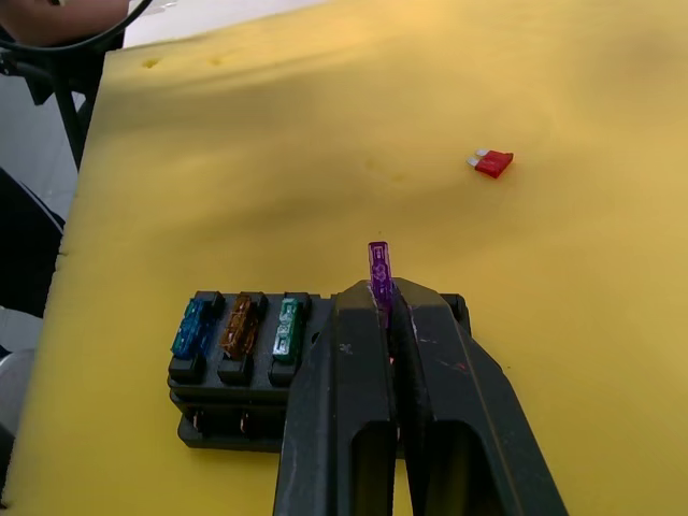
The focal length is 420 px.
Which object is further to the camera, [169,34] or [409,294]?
[169,34]

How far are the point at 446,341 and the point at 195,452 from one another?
103 mm

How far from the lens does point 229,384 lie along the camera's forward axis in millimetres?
122

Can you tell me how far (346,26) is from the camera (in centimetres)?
34.2

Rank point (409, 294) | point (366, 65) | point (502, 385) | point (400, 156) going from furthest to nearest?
point (366, 65) → point (400, 156) → point (409, 294) → point (502, 385)

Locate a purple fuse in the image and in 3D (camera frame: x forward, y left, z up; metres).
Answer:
(378, 272), at (0.103, -0.008, -0.004)

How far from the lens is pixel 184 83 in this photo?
0.30 metres

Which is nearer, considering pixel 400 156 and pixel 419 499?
pixel 419 499

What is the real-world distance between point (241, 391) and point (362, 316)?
0.06 meters

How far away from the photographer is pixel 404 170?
0.705ft

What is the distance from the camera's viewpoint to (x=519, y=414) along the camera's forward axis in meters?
0.06

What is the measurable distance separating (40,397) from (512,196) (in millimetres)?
209

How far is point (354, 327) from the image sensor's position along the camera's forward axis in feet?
0.24

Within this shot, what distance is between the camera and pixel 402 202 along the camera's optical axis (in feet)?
0.65

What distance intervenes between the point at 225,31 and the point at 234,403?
33.4 centimetres

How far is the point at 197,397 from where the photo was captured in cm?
12.6

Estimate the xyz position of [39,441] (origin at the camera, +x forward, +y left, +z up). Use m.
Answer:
(0.138, 0.101, -0.062)

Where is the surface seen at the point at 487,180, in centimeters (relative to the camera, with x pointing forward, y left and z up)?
(20.6, -7.0, 3.7)
